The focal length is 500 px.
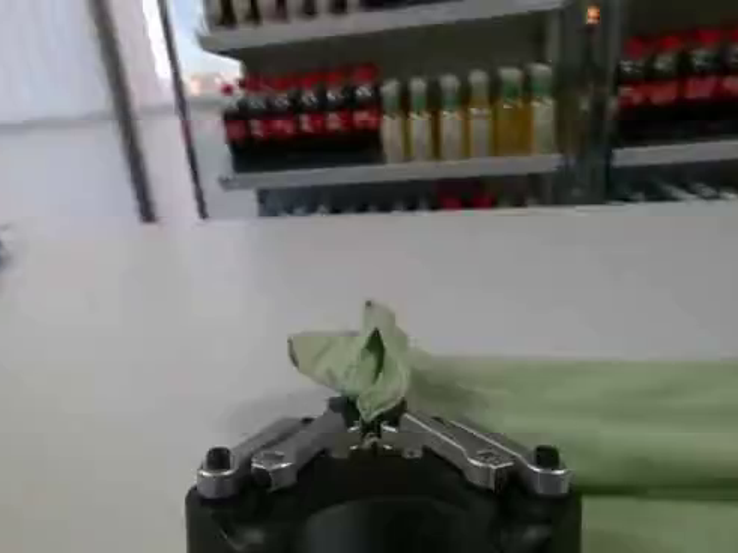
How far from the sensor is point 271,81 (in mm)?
1352

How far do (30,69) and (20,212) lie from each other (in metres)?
0.64

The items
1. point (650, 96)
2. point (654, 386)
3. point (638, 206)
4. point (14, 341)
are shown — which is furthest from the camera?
point (650, 96)

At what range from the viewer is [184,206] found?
2079 millimetres

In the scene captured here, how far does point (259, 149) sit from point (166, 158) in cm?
87.9

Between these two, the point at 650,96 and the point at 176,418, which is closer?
the point at 176,418

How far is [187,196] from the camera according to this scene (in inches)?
81.15

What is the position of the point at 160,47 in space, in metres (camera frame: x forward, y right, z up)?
(1.858, -0.805, 0.881)

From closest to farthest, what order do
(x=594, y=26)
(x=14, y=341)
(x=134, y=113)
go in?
1. (x=14, y=341)
2. (x=594, y=26)
3. (x=134, y=113)

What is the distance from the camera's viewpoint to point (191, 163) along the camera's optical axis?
4.137 ft

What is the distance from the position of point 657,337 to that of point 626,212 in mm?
270

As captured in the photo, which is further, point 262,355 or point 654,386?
point 262,355

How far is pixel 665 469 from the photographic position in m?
0.23

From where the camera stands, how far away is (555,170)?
1.25m

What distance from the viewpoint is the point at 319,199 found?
1.56 meters

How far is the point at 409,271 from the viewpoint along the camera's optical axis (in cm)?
44.4

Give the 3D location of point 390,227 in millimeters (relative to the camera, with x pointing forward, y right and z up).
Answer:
(562, 22, 55)

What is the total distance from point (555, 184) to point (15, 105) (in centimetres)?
212.9

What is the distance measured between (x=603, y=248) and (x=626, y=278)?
6.7 centimetres

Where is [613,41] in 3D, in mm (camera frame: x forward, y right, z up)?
(1066, 507, 489)

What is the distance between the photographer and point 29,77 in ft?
6.35

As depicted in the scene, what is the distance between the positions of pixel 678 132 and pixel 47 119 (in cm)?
224.1

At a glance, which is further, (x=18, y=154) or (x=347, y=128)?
(x=18, y=154)
